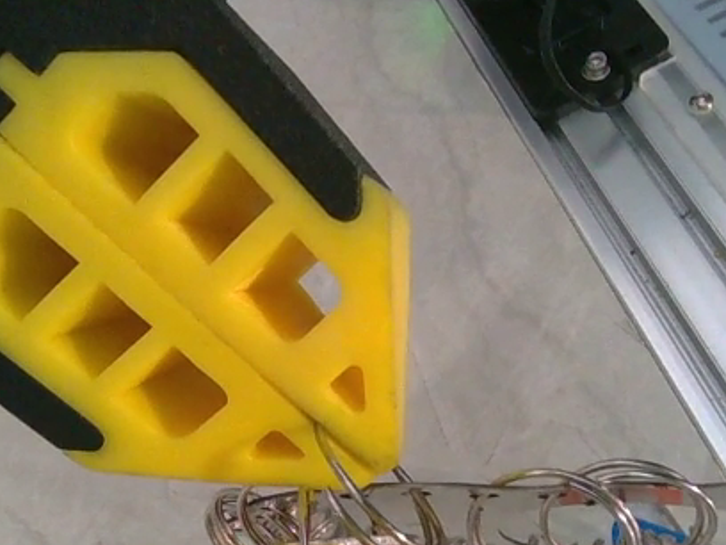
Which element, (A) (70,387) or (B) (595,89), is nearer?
(A) (70,387)

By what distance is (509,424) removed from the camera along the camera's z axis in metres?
0.31

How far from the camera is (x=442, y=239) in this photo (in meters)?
0.36

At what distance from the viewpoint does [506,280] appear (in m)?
0.34

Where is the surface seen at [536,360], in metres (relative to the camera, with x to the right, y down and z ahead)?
(0.077, 0.040, 0.317)

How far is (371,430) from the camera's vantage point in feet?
0.28

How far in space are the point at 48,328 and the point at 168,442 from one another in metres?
0.02

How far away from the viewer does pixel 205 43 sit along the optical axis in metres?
0.07

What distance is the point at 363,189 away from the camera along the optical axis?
7.6 cm

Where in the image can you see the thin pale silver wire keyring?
(580, 506)

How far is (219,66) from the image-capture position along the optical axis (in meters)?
0.07

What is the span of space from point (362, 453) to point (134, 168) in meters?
0.04

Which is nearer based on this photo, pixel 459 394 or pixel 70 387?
pixel 70 387

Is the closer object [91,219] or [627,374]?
[91,219]

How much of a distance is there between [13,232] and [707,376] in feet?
0.94

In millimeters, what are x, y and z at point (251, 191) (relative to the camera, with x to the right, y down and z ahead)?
(-13, -9, 81)

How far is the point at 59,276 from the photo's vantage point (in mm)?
83

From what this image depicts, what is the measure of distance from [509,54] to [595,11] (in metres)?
0.04
